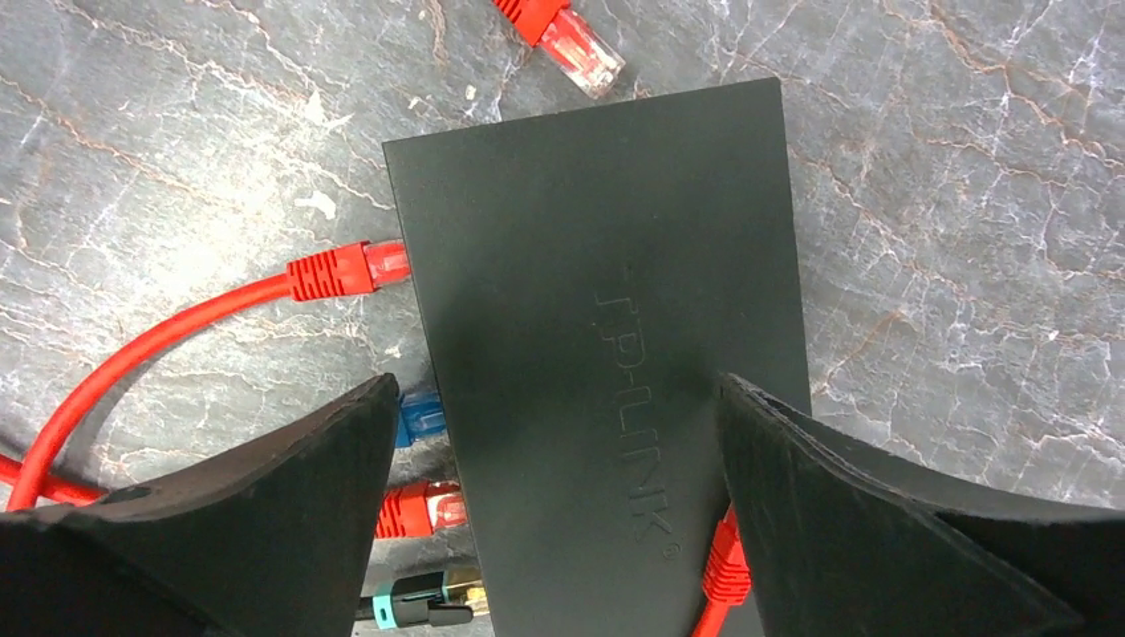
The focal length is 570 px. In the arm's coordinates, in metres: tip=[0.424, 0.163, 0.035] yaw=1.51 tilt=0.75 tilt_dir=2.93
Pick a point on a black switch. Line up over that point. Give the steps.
Black switch: at (597, 239)
Spot straight below the gripper: (555, 385)
Gap right in the image ~ 0.011 m
Gap up in the image ~ 0.038 m
Image right, in the arm's axes = (cos(yaw), sin(yaw)) = (cos(1.51), sin(1.51)) = (0.061, 0.998)
Image up, in the arm's axes = (-sin(yaw), cos(yaw)) = (-0.998, 0.061)
Move = gap right * image right + gap up * image up = 0.011 * (0.061, 0.998) + 0.038 * (-0.998, 0.061) = (-0.037, 0.013) m
Goal = tip + move = (0.424, 0.163) + (-0.037, 0.013) = (0.387, 0.176) m
Length of the move = sqrt((-0.037)**2 + 0.013**2) = 0.039 m
Lined up before moving (within 0.02 m)? 0.039 >= 0.02, so no
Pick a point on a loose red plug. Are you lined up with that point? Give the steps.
Loose red plug: at (577, 47)
Spot straight below the gripper: (555, 385)
Gap right in the image ~ 0.008 m
Gap up in the image ~ 0.087 m
Image right, in the arm's axes = (cos(yaw), sin(yaw)) = (cos(1.51), sin(1.51)) = (0.061, 0.998)
Image up, in the arm's axes = (-sin(yaw), cos(yaw)) = (-0.998, 0.061)
Move = gap right * image right + gap up * image up = 0.008 * (0.061, 0.998) + 0.087 * (-0.998, 0.061) = (-0.086, 0.013) m
Goal = tip + move = (0.424, 0.163) + (-0.086, 0.013) = (0.338, 0.176) m
Length of the move = sqrt((-0.086)**2 + 0.013**2) = 0.087 m
Lined up (within 0.02 m)? 0.087 >= 0.02, so no
